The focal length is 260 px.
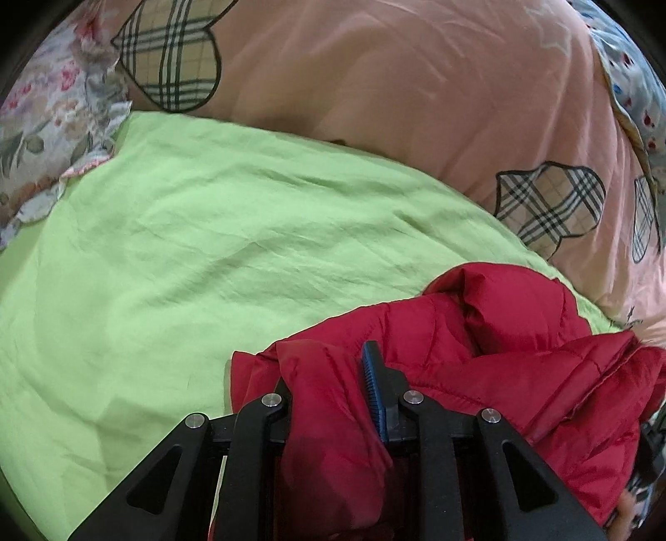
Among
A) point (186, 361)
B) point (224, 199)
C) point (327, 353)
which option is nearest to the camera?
point (327, 353)

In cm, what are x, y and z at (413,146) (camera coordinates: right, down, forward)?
(8.5, -13.8, 23.8)

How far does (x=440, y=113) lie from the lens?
196 mm

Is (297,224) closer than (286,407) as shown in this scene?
No

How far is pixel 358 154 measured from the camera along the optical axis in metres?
0.251

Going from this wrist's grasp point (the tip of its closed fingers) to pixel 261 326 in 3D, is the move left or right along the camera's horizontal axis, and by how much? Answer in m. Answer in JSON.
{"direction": "left", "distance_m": 0.051}

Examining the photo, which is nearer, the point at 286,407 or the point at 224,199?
the point at 286,407

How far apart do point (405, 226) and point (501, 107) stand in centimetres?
15.6

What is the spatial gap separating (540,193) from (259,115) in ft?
1.158

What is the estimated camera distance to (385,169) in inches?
10.01

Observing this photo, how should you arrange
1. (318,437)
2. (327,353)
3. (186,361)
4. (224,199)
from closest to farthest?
(318,437) → (327,353) → (186,361) → (224,199)

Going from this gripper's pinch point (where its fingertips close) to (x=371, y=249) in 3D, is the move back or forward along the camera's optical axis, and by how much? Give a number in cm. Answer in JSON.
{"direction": "forward", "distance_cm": 9.3}

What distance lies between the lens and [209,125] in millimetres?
219

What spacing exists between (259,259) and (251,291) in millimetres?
26

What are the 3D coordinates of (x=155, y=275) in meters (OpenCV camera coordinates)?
(-0.139, -0.002, 0.169)

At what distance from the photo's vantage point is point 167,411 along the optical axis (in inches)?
5.34

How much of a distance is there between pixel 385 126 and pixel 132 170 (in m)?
0.258

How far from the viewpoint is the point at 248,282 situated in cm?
18.8

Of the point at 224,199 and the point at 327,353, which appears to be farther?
the point at 224,199

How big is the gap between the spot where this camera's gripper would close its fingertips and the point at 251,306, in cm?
8.1

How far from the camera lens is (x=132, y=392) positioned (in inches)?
5.18

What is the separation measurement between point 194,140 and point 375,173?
0.191m

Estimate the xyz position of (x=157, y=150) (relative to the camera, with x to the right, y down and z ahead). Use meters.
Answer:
(-0.176, -0.127, 0.191)

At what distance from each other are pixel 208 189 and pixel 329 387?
195 millimetres

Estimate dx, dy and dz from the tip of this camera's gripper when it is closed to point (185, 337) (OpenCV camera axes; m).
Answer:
(-0.106, 0.008, 0.031)

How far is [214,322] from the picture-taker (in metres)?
0.172

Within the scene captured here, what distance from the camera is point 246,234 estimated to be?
0.647ft
